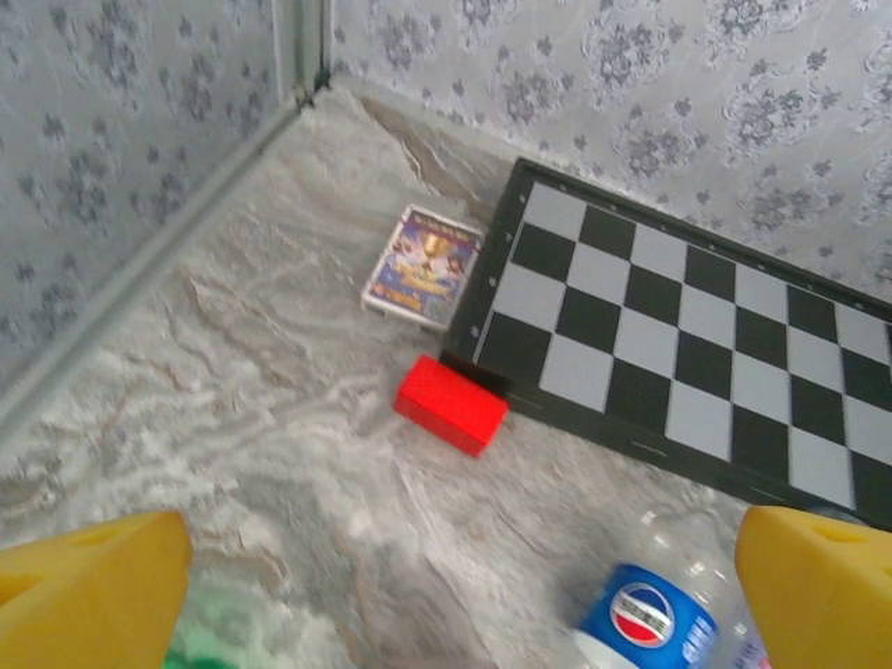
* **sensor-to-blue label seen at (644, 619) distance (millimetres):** 251
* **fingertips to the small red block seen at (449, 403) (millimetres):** 219
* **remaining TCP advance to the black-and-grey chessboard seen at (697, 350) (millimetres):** 247
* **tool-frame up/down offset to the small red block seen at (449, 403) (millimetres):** 98 down
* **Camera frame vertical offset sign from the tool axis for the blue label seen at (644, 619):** down
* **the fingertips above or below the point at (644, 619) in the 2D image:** above
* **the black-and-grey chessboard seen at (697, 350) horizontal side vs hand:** right
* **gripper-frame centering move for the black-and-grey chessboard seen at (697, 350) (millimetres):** 154 to the right and 89 down
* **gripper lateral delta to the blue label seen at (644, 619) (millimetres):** 86 to the right
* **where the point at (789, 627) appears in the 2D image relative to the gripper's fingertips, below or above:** below
